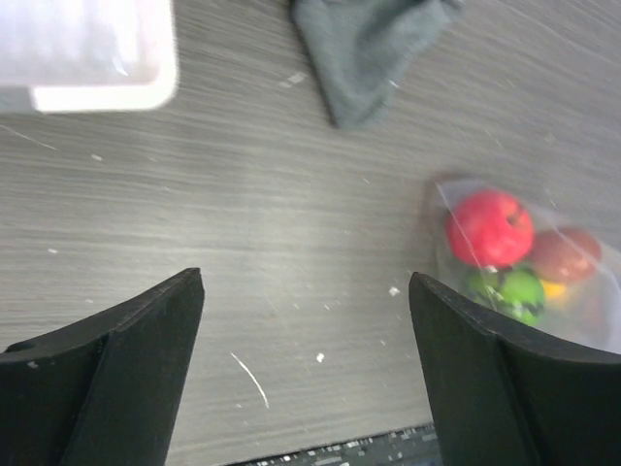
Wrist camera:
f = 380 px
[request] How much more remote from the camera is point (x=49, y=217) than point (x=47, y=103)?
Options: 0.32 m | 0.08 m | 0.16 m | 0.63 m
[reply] 0.08 m
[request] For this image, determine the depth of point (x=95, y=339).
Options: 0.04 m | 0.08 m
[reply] 0.08 m
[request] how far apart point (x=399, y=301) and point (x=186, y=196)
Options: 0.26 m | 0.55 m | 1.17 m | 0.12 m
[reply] 0.26 m
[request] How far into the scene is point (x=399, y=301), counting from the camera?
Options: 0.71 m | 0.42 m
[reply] 0.42 m
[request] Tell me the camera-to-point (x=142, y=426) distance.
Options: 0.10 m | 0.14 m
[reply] 0.10 m
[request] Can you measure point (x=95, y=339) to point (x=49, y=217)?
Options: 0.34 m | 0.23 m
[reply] 0.23 m
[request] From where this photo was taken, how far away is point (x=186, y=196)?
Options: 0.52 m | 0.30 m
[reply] 0.30 m
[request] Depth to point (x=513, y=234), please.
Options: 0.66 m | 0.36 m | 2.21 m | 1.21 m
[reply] 0.36 m
